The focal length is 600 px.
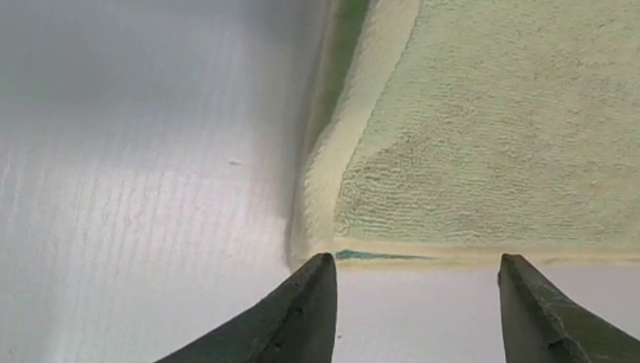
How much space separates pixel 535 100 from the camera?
0.211 metres

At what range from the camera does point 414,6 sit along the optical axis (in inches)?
6.35

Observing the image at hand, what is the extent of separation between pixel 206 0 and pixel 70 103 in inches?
1.75

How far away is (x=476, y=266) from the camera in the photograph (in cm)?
24.1

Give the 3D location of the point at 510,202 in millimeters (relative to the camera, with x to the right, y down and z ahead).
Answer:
(76, 8, 229)

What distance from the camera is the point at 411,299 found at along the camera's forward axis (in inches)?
9.40

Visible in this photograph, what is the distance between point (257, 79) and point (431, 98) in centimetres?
5.5

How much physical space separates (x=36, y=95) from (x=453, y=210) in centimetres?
13.7

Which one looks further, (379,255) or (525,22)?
(379,255)

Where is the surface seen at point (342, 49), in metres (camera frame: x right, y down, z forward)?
(0.007, -0.039, 0.177)

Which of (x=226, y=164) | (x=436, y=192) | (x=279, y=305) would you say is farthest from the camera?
(x=436, y=192)

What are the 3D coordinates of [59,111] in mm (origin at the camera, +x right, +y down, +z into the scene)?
(-67, -18, 169)

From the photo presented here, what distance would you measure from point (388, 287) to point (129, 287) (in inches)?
3.64

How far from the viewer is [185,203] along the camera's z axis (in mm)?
190

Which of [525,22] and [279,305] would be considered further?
[525,22]

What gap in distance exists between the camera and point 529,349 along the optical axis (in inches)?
4.00

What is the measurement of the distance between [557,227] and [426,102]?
0.096m

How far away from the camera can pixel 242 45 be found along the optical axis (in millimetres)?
177

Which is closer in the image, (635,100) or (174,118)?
(174,118)

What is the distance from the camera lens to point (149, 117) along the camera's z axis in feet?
0.580

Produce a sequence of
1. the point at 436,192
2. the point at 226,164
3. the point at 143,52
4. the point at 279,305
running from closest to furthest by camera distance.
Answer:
1. the point at 279,305
2. the point at 143,52
3. the point at 226,164
4. the point at 436,192

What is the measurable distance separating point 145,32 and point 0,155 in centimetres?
4.8

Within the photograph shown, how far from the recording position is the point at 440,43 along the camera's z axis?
178 millimetres
